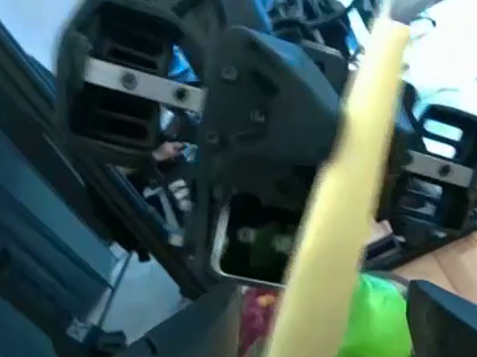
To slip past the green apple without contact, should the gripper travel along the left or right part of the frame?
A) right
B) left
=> B) left
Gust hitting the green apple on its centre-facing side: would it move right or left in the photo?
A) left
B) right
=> B) right
